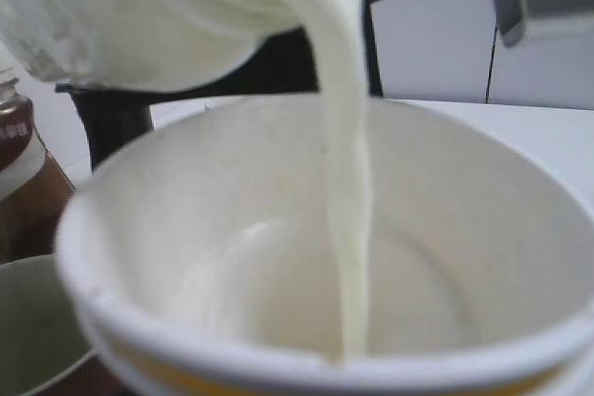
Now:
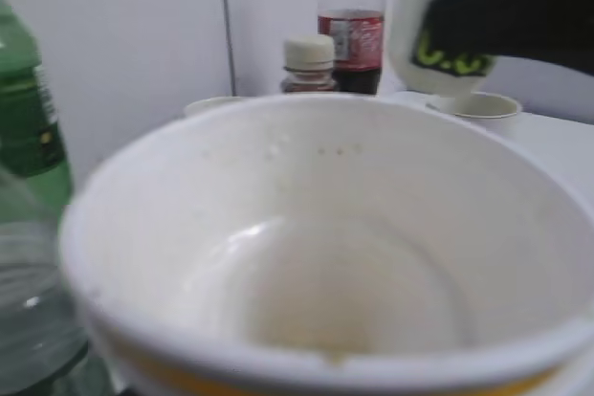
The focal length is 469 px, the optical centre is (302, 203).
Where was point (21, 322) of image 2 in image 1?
out of view
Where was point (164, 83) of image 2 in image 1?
out of view
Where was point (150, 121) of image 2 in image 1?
out of view
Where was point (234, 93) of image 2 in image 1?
out of view
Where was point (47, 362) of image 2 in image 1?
out of view
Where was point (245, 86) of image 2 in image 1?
out of view
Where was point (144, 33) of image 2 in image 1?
out of view
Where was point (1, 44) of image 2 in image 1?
out of view
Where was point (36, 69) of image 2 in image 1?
out of view
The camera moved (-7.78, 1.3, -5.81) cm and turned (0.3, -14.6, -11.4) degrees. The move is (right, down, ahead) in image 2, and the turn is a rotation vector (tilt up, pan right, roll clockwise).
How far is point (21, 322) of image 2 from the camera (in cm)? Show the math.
In image 1: out of view, so can't triangulate
Estimated depth ~ 15.3 cm
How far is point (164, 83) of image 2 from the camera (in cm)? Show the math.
In image 1: out of view, so can't triangulate
Estimated depth ~ 42.9 cm
